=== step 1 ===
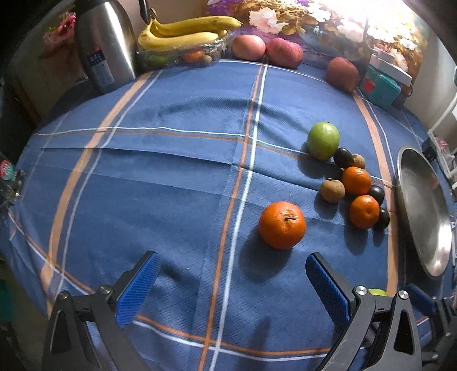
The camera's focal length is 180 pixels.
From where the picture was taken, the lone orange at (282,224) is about 12.8cm away.
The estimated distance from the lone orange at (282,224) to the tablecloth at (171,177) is 11.9cm.
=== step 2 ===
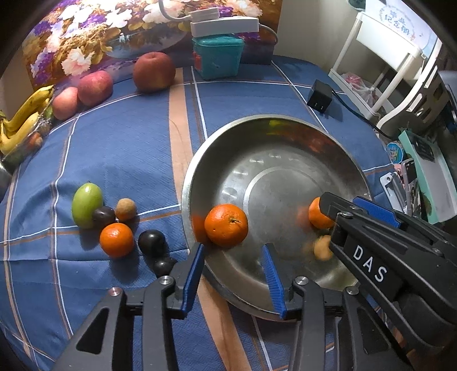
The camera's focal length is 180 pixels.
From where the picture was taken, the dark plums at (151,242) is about 14.7cm away.
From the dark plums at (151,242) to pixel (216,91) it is 25.0cm.
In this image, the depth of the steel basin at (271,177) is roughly 20.9cm.
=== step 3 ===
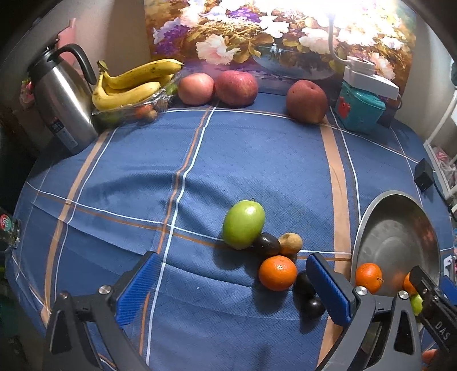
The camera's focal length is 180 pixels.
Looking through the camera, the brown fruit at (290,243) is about 16.5cm away.
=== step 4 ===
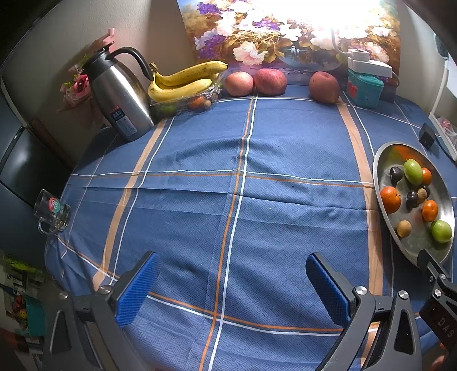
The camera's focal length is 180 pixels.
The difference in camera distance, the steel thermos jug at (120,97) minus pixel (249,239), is 7.9cm.
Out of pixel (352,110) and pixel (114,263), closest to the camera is pixel (114,263).
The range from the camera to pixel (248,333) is 16.7cm.
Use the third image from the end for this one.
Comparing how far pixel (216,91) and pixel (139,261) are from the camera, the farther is pixel (216,91).
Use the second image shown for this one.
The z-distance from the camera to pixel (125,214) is 15.6cm.
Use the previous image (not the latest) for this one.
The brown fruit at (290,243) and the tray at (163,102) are 31.4cm apart.
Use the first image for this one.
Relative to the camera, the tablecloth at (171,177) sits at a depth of 17.4cm.
